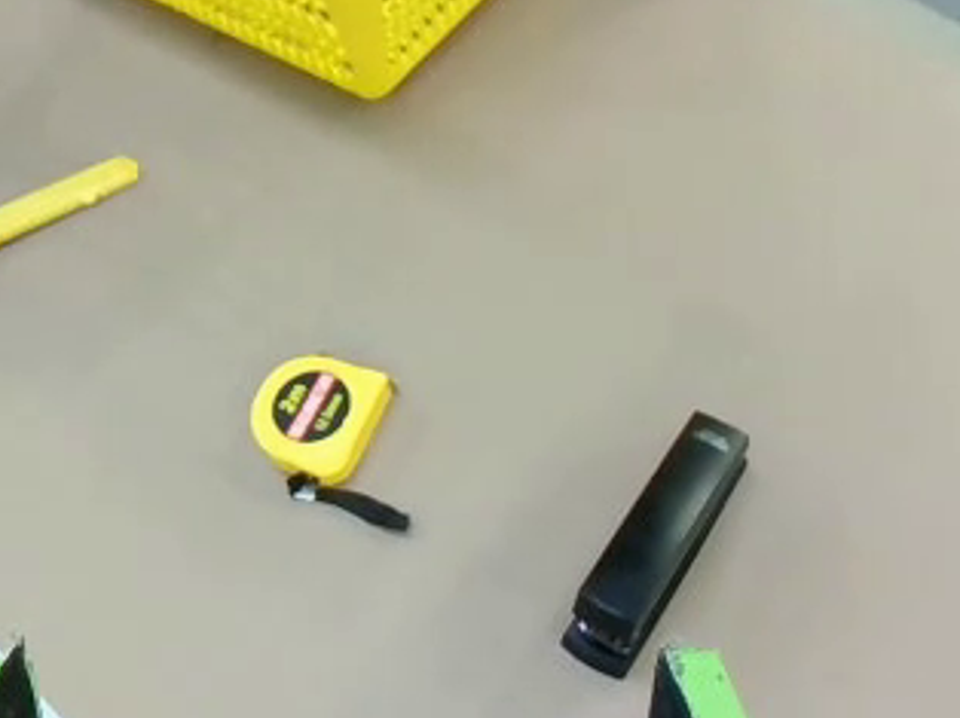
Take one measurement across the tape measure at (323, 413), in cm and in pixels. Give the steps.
Real span ≈ 7.2 cm
Edges: (317, 359), (333, 505)
Span in pixels = √((333 - 317)² + (505 - 359)²) = 147 px
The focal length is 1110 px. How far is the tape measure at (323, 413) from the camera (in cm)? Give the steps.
Distance from the camera = focal length · real span / span in pixels = 1110 · 7.2 / 147 = 54.4 cm
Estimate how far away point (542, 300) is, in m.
0.559
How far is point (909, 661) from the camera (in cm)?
42.9
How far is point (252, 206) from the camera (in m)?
0.629
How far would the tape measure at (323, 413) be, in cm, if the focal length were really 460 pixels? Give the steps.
Distance from the camera = focal length · real span / span in pixels = 460 · 7.2 / 147 = 22.5 cm
